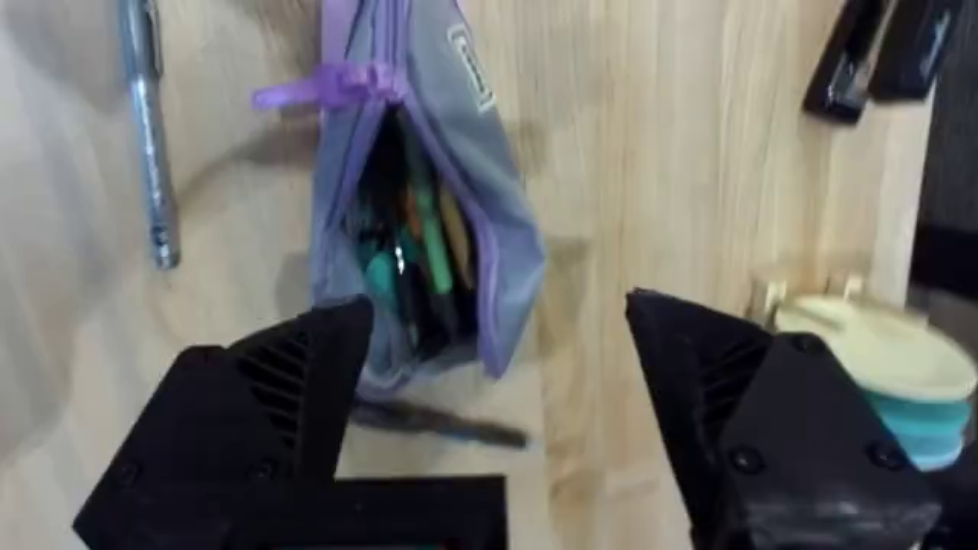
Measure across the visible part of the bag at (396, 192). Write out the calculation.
Physical span ≈ 9.8 cm
Endpoints: (311, 218), (511, 159)
Span in pixels = √((511 - 311)² + (218 - 159)²) = 209 px
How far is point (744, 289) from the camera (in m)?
0.410
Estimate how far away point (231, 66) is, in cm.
29.0
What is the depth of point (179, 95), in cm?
28.8
